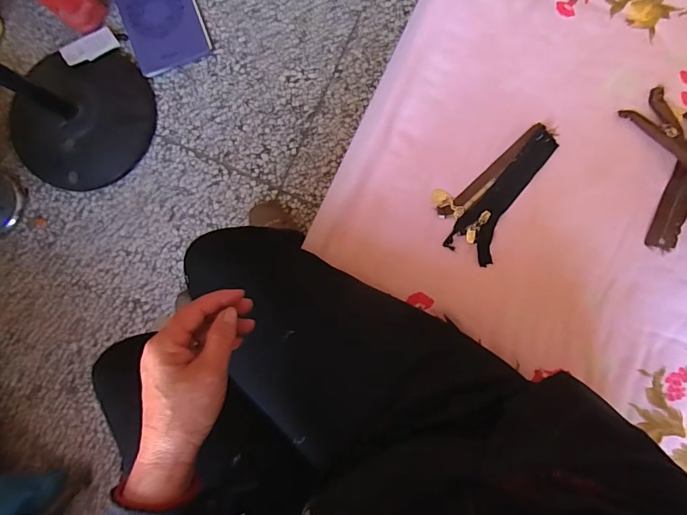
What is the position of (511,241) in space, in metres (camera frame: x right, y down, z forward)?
(0.208, -0.020, 0.493)

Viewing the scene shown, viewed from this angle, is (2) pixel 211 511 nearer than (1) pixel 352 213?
Yes

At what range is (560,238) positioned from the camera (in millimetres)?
480

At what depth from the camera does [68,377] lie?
1030 millimetres

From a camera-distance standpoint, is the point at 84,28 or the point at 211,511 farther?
the point at 84,28

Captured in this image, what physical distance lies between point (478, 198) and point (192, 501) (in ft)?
1.385

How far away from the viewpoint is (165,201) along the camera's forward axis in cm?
102.7

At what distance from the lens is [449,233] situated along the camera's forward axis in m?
0.510

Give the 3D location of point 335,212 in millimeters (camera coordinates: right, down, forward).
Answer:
(-9, -59, 538)

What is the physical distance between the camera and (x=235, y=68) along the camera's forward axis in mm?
1025

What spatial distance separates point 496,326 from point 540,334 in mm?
51

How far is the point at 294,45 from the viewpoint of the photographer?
101.2 cm

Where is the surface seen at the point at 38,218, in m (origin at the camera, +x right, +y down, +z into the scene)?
(-0.739, -0.096, 1.061)

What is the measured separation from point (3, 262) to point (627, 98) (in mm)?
1321

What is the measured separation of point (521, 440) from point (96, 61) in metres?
1.205

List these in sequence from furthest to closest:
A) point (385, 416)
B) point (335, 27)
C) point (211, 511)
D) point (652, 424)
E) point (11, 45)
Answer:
point (11, 45) > point (335, 27) > point (652, 424) > point (385, 416) > point (211, 511)

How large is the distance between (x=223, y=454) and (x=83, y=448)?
806 millimetres

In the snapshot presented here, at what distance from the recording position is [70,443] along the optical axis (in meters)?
1.004

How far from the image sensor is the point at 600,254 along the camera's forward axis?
46.8 centimetres

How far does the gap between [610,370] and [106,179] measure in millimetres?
1089

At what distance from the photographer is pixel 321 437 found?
408mm

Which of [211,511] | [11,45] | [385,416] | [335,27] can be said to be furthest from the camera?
[11,45]

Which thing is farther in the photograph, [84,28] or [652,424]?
[84,28]
